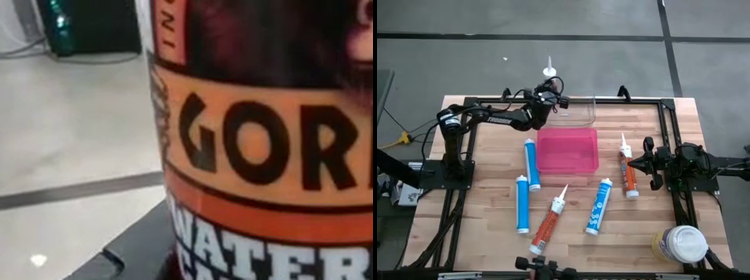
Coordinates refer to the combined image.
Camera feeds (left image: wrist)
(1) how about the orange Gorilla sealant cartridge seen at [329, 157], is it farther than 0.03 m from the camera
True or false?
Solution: true
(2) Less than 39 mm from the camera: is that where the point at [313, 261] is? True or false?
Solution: false
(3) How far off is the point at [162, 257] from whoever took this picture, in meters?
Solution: Depth: 0.077 m.
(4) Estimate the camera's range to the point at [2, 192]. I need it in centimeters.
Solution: About 177.1 cm from the camera.
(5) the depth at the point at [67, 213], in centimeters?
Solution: Close to 164.7 cm.
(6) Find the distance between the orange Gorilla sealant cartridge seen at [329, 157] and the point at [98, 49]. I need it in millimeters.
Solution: I'd say 2539 mm.
